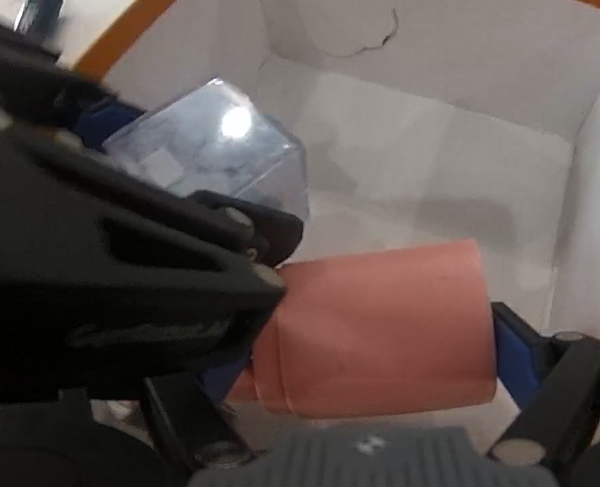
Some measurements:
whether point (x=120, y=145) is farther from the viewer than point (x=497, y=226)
Nope
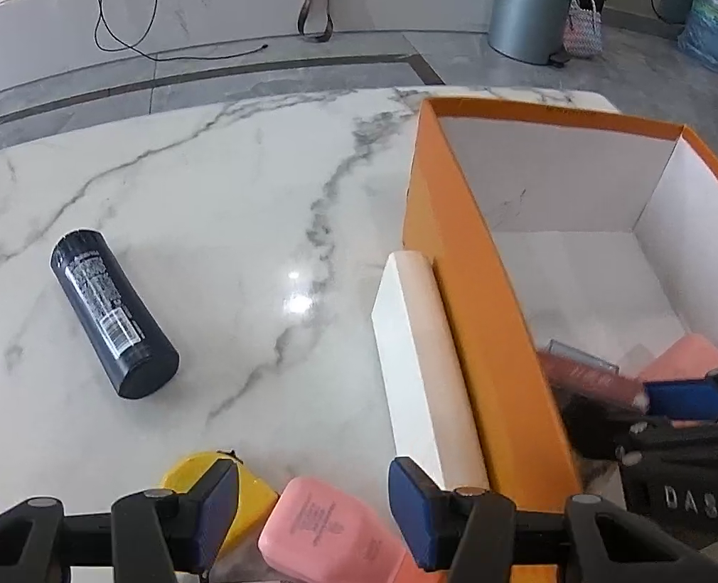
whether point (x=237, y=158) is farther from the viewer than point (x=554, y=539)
Yep
